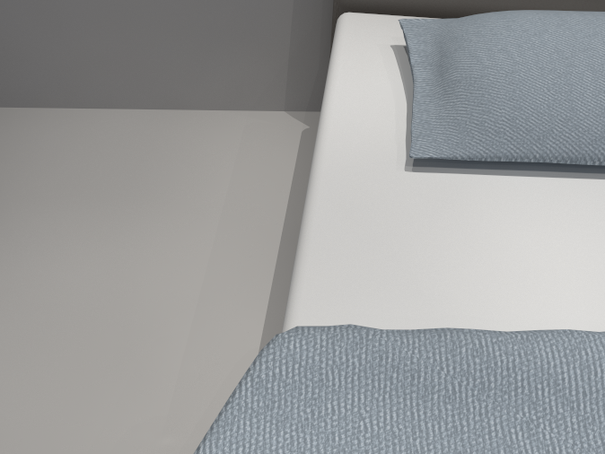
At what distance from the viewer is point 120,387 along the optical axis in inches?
68.0

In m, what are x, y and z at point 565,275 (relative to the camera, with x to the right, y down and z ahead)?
(0.46, 0.08, 1.43)

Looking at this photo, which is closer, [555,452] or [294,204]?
[555,452]

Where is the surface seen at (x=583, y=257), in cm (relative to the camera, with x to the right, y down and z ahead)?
(50, 5, 146)

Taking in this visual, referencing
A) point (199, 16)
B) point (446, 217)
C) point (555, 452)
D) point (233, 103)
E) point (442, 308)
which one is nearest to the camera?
point (555, 452)

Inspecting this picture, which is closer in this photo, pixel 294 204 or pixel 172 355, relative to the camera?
pixel 172 355

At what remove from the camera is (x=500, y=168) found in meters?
1.61

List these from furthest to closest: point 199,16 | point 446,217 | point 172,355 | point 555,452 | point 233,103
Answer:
point 233,103
point 199,16
point 172,355
point 446,217
point 555,452

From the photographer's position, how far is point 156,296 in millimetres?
1900

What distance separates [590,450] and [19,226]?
1489mm

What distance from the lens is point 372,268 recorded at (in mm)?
1426

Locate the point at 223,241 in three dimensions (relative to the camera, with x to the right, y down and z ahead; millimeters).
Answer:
(-203, 38, 2026)

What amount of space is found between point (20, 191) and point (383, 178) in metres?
1.08

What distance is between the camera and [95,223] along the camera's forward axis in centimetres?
206

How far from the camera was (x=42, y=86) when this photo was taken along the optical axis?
232cm

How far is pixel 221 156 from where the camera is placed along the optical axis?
224 cm

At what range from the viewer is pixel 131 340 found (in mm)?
1812

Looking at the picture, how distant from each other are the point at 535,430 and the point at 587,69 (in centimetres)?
76

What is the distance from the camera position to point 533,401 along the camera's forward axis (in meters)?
1.19

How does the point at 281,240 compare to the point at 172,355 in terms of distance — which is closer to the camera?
the point at 172,355

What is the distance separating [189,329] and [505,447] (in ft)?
2.89

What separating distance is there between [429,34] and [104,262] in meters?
0.94

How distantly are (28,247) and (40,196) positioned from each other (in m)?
0.18
